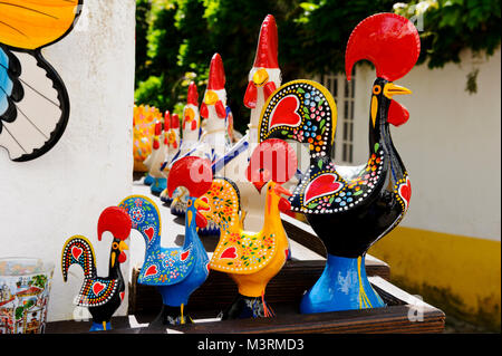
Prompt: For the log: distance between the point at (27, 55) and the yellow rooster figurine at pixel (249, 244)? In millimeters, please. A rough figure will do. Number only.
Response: 244

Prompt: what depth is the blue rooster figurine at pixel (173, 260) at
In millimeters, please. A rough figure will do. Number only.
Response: 609

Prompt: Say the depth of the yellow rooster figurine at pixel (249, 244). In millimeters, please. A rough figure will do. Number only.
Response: 633

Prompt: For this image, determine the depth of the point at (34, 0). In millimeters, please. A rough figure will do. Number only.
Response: 608

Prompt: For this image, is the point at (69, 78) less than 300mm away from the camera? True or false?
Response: false

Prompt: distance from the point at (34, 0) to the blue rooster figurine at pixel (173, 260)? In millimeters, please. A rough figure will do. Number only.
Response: 242

